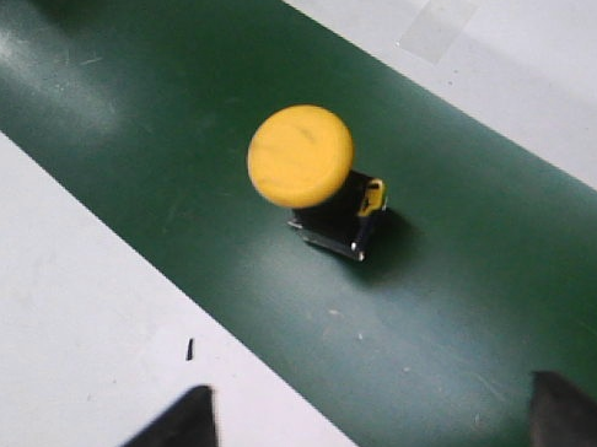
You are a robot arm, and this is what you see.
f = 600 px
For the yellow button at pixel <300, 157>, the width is 0.035 meters.
